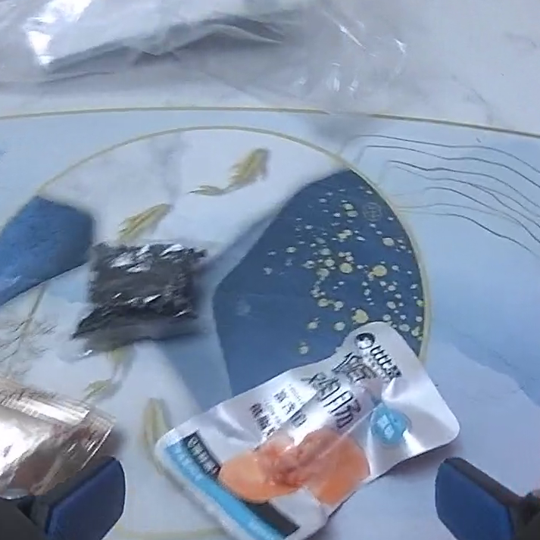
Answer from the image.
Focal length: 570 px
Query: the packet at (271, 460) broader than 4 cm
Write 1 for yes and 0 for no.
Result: 1
